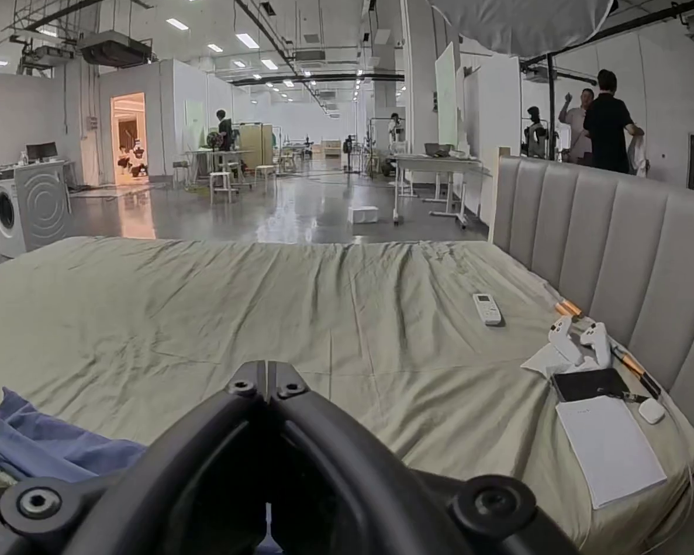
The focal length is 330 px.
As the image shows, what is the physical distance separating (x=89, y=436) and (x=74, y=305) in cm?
49.7

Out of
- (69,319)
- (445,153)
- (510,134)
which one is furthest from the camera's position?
(445,153)

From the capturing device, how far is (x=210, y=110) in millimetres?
6669

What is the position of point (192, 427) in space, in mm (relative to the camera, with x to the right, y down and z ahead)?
(-36, 39, 72)

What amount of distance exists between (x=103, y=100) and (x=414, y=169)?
23.912ft

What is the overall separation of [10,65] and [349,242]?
8.26 m

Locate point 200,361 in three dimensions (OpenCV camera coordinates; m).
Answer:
(-0.263, 0.164, 0.565)

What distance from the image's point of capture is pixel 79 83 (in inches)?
188.50

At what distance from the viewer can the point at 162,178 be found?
628.6 centimetres

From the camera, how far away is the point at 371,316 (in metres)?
0.77

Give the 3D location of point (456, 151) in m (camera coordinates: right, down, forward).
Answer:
(1.344, -1.398, 3.620)

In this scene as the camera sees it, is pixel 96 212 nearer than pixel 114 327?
No

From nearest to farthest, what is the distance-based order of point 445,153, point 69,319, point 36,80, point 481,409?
1. point 481,409
2. point 69,319
3. point 445,153
4. point 36,80

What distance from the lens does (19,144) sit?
4047 mm

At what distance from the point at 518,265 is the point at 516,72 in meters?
2.19

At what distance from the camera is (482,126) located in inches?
132.12

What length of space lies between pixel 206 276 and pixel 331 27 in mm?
8128

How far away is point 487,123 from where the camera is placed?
3162mm

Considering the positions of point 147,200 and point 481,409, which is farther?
point 147,200

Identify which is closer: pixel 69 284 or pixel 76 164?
pixel 69 284

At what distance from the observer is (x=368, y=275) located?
1.00 m

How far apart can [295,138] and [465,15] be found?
6452 millimetres

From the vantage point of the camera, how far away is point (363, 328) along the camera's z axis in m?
0.73
